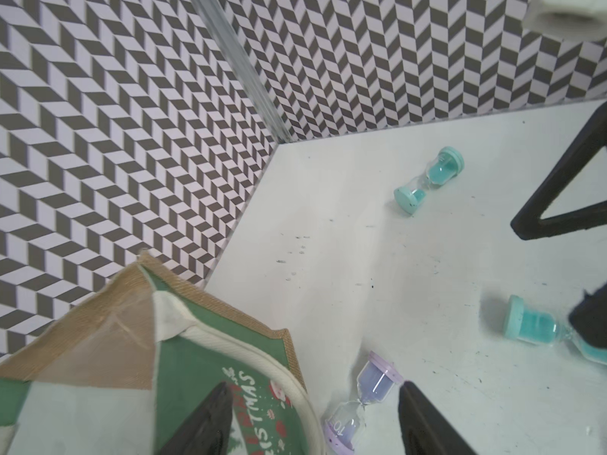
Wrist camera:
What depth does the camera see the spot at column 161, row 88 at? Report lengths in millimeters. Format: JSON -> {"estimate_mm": 462}
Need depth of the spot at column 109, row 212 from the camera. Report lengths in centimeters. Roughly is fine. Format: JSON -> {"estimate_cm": 40}
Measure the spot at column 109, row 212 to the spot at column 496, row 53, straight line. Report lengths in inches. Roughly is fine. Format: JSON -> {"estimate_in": 27}
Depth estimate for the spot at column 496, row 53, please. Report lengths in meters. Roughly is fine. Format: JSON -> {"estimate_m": 0.45}
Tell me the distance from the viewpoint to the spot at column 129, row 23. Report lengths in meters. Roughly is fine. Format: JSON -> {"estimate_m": 0.42}
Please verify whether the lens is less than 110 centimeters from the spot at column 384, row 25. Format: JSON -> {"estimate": true}
